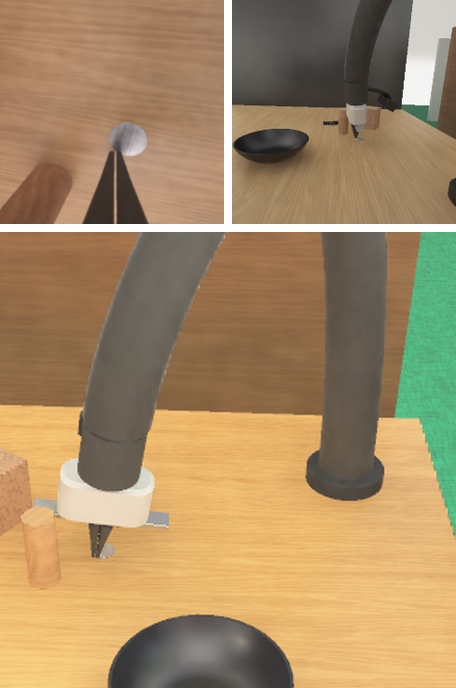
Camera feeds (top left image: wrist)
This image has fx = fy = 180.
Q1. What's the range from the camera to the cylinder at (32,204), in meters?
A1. 0.102 meters.

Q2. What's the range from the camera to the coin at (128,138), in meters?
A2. 0.111 meters.

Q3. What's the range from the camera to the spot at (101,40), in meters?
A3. 0.094 meters.

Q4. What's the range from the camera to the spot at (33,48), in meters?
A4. 0.102 meters.

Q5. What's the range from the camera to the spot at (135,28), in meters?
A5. 0.089 meters.

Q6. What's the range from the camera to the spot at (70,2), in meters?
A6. 0.090 meters.

